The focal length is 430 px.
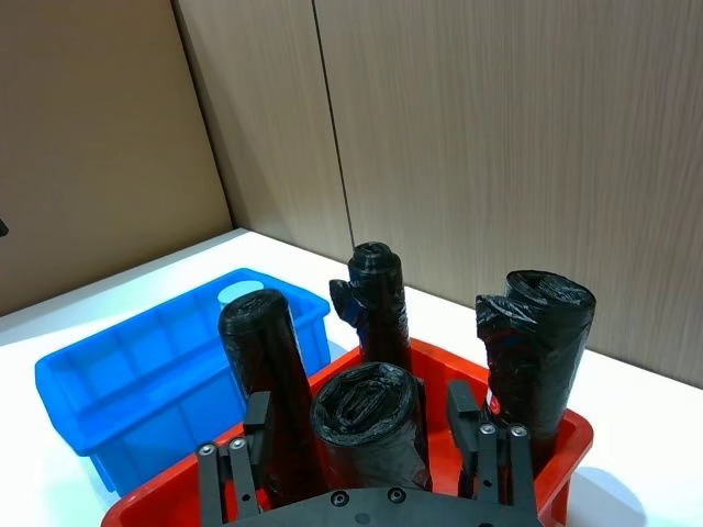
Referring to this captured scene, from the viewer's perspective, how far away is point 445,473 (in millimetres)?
319

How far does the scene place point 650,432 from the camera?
0.327 m

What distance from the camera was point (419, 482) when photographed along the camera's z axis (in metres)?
0.177

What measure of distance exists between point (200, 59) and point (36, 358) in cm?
56.4

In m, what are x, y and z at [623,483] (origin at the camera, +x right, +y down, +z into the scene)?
(0.187, 0.150, 0.293)

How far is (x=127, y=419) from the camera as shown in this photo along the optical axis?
1.047ft

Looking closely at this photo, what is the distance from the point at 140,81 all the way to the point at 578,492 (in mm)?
862

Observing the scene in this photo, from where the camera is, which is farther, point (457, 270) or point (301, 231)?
point (301, 231)

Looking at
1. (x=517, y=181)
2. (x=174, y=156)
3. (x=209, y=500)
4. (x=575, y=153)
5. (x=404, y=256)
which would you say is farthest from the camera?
(x=174, y=156)

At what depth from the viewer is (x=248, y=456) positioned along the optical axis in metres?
0.133

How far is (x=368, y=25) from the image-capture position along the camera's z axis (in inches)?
18.70

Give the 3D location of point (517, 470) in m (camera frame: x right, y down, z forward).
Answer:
(0.048, 0.059, 0.123)

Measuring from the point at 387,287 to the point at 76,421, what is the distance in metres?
0.256

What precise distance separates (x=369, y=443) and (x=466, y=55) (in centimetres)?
37.2

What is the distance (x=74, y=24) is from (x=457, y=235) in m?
0.689

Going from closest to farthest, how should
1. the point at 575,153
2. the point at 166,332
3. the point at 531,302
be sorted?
the point at 531,302
the point at 575,153
the point at 166,332

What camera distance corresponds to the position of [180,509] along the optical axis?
0.892 feet

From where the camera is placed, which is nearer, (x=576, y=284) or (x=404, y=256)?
(x=576, y=284)

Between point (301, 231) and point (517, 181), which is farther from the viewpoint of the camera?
point (301, 231)

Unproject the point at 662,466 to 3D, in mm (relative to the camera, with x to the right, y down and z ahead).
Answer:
(219, 141, 300)

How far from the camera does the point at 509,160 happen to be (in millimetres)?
409

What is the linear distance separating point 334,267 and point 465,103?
1.120 ft

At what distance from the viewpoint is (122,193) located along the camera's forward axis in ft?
2.598
